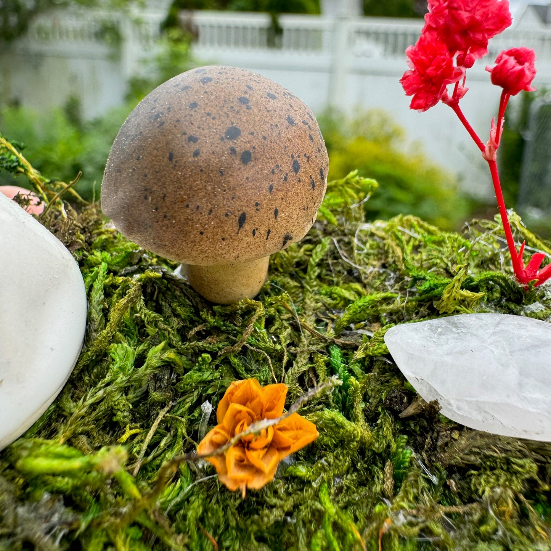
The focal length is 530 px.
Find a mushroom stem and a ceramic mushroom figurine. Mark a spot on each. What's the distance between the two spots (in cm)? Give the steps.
Mushroom stem: pixel (227, 279), depth ≈ 5.9 cm
Ceramic mushroom figurine: pixel (217, 177), depth ≈ 4.7 cm
Difference across the image ≈ 0.9 cm
Depth difference = 5.9 - 4.7 = 1.2 cm
Straight-line distance = √(difference across the image² + depth difference²) = √(0.9² + 1.2²) = 1.5 cm
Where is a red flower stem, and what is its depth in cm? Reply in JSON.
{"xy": [495, 182], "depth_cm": 5.7}
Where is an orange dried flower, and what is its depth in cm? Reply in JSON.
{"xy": [253, 447], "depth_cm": 4.4}
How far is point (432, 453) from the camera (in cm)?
5.0
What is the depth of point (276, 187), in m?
0.049
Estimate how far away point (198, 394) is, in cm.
5.3
